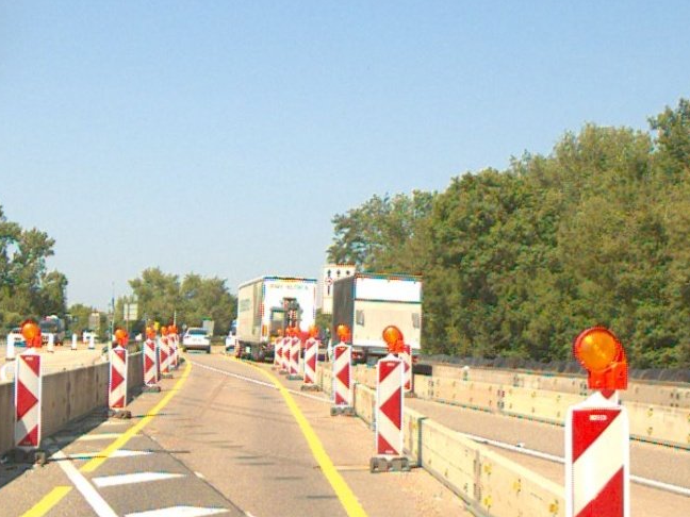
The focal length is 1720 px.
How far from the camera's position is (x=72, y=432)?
85.1 feet

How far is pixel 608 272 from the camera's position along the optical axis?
234 ft

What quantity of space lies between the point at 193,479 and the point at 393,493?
2.56 m

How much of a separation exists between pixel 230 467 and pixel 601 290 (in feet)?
180

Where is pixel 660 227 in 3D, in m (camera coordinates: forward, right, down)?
(67.91, 12.12, -1.14)

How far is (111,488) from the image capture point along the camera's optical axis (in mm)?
16696

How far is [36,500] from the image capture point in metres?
15.5

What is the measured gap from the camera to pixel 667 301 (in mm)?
68220

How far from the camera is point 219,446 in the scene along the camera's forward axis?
23829mm

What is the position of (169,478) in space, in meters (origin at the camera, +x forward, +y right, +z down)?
(18.24, -1.87, 2.25)

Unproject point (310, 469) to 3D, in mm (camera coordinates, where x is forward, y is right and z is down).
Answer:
(19537, -394, 2291)

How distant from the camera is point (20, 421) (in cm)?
1925

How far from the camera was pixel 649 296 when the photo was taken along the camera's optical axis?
227ft

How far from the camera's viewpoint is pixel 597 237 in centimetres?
7174
